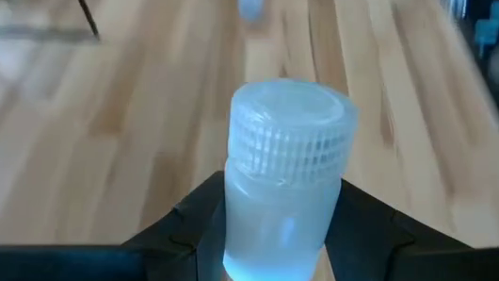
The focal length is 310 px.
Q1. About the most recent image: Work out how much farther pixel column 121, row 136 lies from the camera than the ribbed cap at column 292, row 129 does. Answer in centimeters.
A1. 26.2 cm

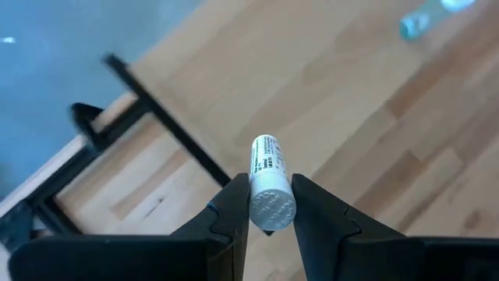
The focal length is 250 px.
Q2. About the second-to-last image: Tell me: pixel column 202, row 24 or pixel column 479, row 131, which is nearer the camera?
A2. Pixel column 479, row 131

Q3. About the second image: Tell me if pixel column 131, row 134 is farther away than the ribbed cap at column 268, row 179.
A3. Yes

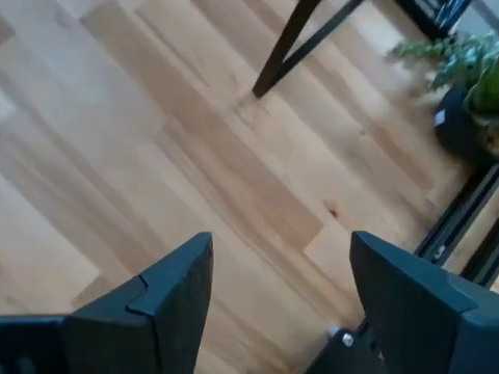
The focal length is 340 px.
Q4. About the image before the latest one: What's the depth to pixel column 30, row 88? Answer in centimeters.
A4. 113.4 cm

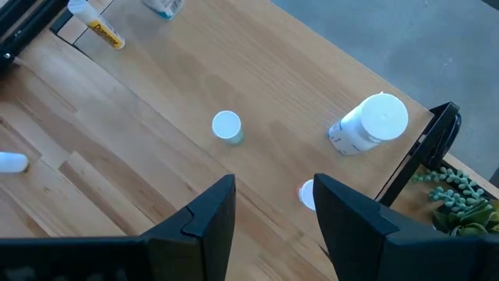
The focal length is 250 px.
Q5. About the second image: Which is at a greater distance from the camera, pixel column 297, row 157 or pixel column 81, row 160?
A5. Pixel column 81, row 160

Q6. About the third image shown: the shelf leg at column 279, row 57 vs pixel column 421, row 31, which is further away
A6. Pixel column 421, row 31

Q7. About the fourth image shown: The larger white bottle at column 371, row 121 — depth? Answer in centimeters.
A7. 20.4 cm

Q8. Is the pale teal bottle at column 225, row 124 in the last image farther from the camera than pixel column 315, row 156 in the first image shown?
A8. Yes

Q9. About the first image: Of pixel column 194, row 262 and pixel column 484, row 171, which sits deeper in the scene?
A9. Pixel column 484, row 171

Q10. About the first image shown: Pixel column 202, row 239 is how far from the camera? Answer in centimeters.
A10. 6.2 cm

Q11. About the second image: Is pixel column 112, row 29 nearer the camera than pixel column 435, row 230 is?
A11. No

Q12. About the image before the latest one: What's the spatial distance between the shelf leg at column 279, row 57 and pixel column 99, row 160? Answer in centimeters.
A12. 18.1 cm

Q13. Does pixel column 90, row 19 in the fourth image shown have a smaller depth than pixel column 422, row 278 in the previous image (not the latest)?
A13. No

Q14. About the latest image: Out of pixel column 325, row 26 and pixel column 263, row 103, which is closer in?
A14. Pixel column 263, row 103

